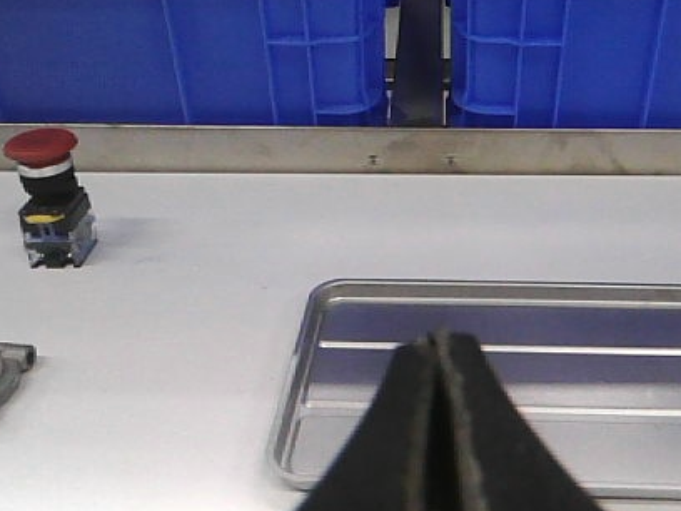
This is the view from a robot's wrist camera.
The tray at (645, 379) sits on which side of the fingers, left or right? The answer is right.
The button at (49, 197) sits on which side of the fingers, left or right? The answer is left.
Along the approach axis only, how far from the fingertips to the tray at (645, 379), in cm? 24.1 centimetres or so.
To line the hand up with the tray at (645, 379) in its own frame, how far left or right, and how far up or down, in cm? The alignment correction needed for the tray at (645, 379) in the gripper frame is 10.3 centimetres right and 16.1 centimetres down.
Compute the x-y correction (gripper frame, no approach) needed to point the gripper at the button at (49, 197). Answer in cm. It's 22.0 centimetres left and 10.8 centimetres down in the gripper's frame.
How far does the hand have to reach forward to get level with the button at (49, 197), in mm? The button at (49, 197) is 342 millimetres ahead.
